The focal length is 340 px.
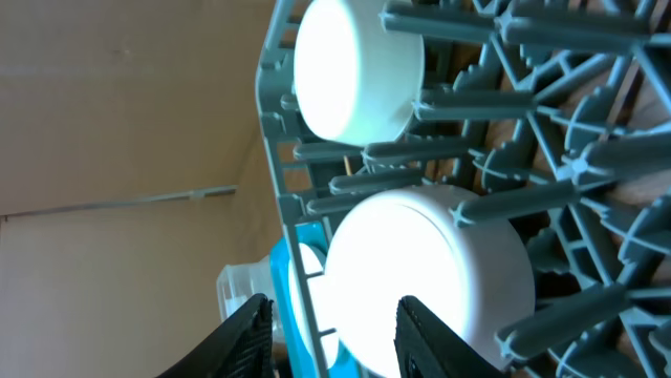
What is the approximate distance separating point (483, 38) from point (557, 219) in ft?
0.364

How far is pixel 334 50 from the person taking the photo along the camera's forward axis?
8.37 inches

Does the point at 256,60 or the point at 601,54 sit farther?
the point at 256,60

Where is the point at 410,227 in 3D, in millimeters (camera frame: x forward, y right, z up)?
(186, 43, -22)

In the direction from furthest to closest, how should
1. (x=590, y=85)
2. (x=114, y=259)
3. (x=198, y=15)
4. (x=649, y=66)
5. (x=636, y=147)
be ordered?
1. (x=114, y=259)
2. (x=198, y=15)
3. (x=590, y=85)
4. (x=649, y=66)
5. (x=636, y=147)

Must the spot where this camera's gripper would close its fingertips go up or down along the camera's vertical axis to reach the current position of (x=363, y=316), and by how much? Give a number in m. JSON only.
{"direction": "down", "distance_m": 0.046}

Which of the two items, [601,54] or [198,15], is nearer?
[601,54]

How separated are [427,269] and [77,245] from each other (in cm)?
132.3

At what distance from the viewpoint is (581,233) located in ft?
0.560

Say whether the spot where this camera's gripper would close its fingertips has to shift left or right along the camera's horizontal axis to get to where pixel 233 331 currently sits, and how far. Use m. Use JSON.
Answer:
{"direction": "left", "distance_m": 0.020}

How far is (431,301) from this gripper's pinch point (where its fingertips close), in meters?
0.100

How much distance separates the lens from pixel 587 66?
0.157 metres

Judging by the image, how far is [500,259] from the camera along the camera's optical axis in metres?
0.174

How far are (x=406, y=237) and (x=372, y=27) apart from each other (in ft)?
0.405

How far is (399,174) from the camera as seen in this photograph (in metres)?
0.265

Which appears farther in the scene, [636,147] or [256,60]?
[256,60]

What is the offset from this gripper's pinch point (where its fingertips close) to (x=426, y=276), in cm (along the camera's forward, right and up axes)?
(8.4, 4.9, -1.2)

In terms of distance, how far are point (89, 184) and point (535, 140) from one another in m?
1.015

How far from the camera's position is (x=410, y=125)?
22.7cm

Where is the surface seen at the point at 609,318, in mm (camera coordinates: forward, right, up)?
(151, 124, -59)

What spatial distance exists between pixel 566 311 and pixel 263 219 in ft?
2.366

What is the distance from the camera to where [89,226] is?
1.157m

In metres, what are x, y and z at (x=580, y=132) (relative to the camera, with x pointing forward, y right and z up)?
(0.153, 0.113, 0.025)

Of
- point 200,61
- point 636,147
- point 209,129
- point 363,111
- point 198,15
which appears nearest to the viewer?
point 636,147

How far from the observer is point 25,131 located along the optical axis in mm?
592

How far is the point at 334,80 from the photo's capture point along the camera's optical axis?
21.9cm

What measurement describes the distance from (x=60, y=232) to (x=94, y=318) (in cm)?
31.0
